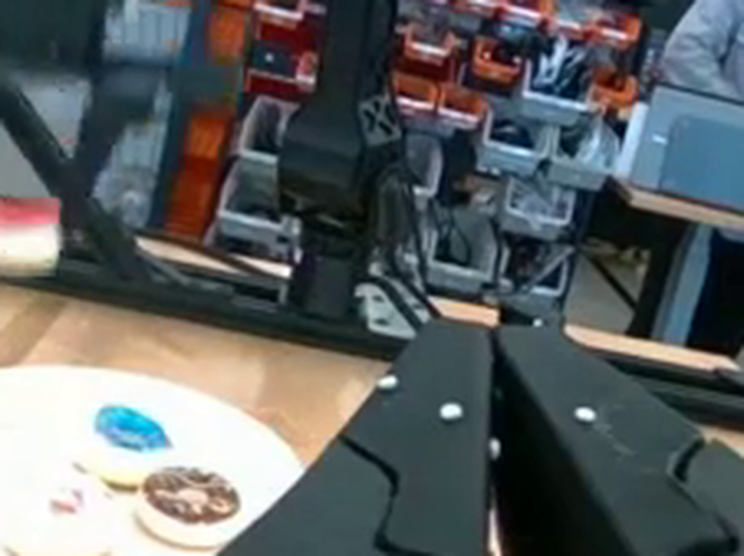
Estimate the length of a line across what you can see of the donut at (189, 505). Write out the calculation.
Real size ≈ 4.4 cm
Edge pixels: (138, 497), (235, 516)
Apparent size = sqrt((235 - 138)^2 + (516 - 497)^2) = 99 px
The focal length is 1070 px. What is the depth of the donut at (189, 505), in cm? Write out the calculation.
Distance from the camera = focal length * real size / apparent size = 1070 * 4.4 / 99 = 47.6 cm
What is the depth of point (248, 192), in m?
2.424
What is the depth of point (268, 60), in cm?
243.6
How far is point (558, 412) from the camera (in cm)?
8.0
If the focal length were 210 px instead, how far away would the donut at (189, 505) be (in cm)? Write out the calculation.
Distance from the camera = focal length * real size / apparent size = 210 * 4.4 / 99 = 9.3 cm
